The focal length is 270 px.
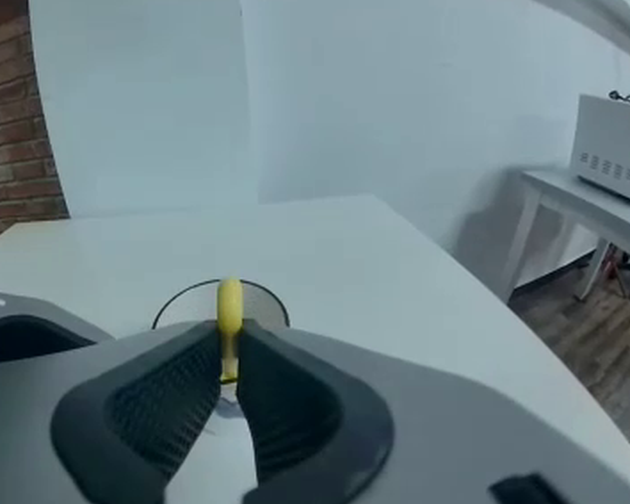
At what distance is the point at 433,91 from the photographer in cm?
67.3

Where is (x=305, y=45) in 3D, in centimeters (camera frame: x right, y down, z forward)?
(0.5, -46.7, 51.4)

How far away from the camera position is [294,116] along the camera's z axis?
23.56 inches

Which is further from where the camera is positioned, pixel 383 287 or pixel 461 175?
pixel 461 175

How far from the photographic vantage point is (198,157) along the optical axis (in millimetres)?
426

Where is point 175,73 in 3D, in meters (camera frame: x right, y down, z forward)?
(-0.220, -0.293, 0.338)

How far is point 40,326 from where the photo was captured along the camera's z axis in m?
0.106

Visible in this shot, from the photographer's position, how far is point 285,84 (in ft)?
1.807

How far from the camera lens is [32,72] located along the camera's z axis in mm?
323

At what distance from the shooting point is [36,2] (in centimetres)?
16.9

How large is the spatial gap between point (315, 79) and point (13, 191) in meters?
0.929

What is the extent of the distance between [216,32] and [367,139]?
47.1 cm

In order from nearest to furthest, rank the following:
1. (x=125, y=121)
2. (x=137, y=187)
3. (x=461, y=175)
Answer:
1. (x=125, y=121)
2. (x=137, y=187)
3. (x=461, y=175)

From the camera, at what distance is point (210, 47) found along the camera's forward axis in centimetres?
33.4

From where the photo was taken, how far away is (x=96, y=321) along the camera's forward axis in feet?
0.751

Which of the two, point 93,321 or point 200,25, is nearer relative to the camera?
point 93,321

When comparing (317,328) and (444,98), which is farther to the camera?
(444,98)

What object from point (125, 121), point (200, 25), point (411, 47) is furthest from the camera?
point (411, 47)

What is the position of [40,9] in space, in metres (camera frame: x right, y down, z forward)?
(-0.458, -0.412, 0.181)

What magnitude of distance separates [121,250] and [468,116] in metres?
0.958

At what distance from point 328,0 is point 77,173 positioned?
0.685 m

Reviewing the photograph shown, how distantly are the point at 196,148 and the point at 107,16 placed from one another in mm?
292

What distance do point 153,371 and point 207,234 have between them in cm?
36.3
